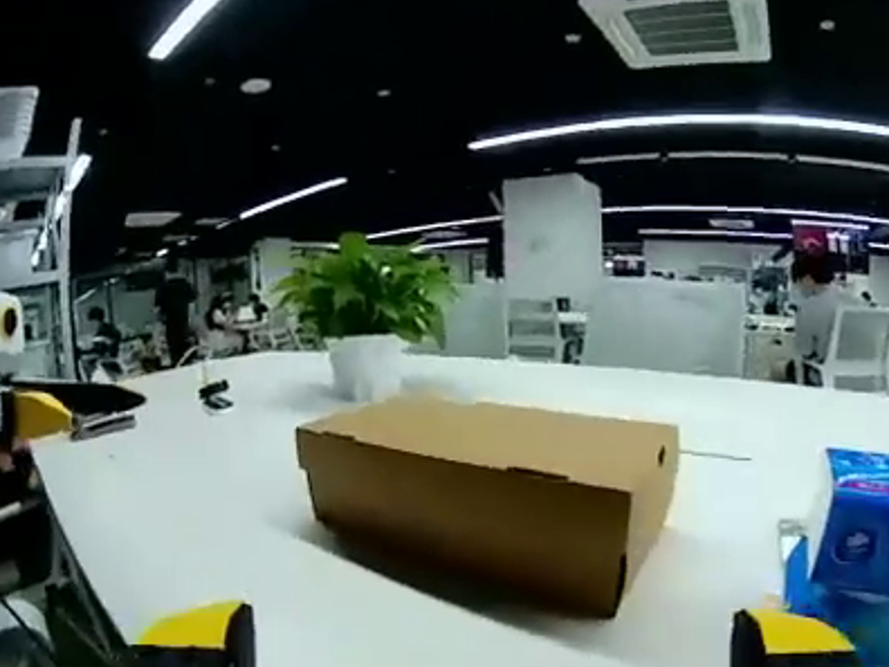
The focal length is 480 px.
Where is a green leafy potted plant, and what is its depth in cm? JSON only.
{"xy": [367, 297], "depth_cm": 84.1}
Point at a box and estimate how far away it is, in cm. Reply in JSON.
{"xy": [537, 504], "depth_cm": 27.9}
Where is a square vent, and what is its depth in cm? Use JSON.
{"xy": [706, 28], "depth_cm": 174.1}
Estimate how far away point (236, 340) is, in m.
4.629
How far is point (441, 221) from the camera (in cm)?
517.9
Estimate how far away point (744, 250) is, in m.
4.608
